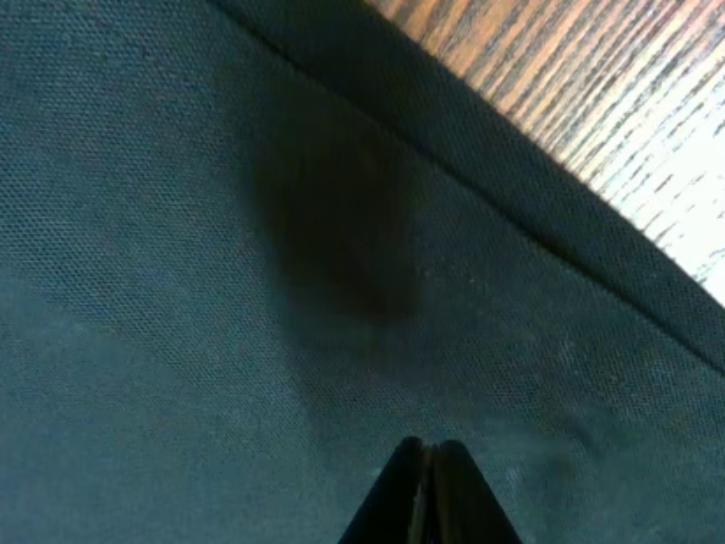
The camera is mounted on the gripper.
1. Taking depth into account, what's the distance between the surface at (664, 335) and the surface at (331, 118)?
Around 0.079 meters
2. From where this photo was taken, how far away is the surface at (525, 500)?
Around 0.141 meters
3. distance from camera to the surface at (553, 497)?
Around 0.139 meters
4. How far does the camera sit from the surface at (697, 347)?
Around 0.112 meters
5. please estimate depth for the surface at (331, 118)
Around 0.098 meters
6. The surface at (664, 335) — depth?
Around 0.112 meters
